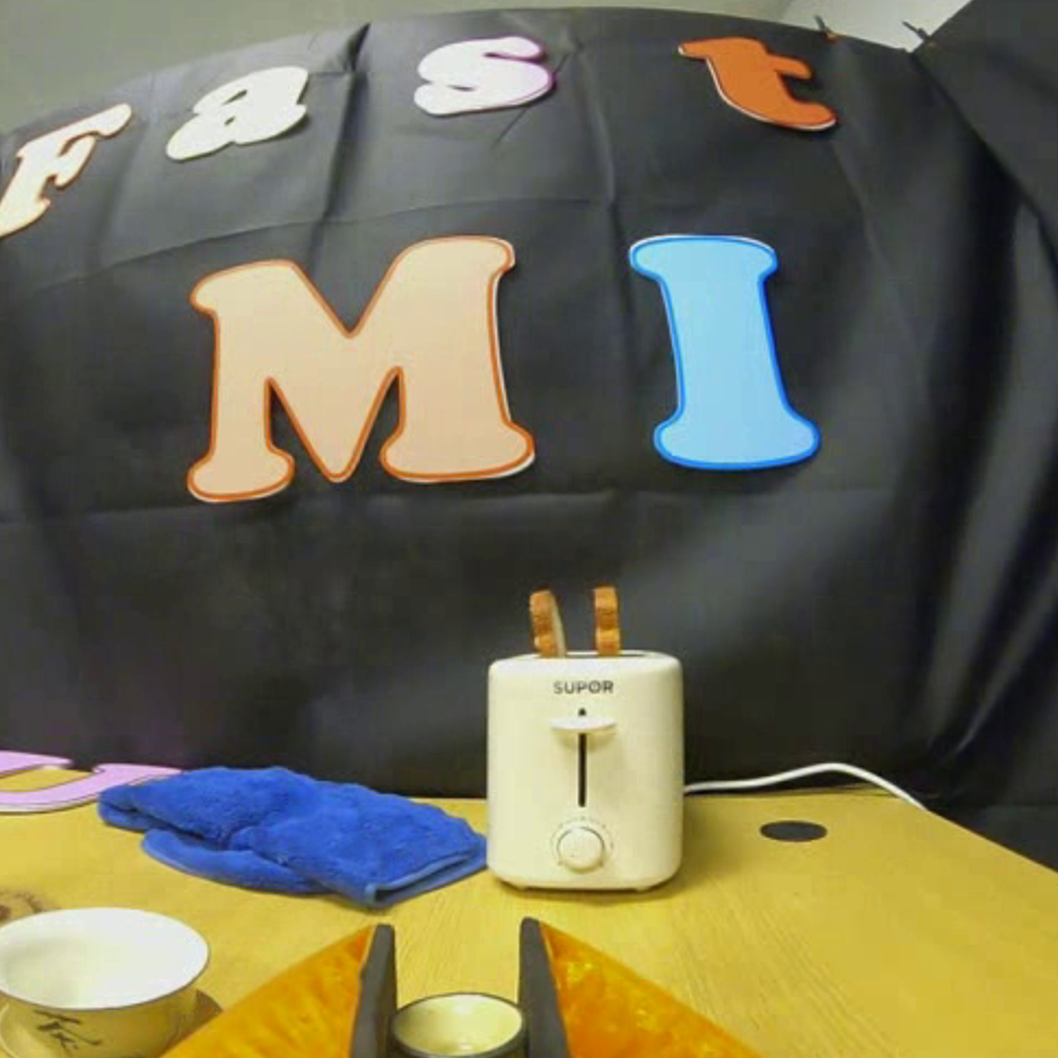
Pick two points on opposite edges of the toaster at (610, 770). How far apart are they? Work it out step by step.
Physical span ≈ 12.7 cm
Endpoints: (487, 770), (681, 770)
Span in pixels = 681 − 487 = 194 px
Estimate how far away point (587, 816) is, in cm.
42.5
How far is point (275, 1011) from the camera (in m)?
0.104
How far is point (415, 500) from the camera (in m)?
0.717
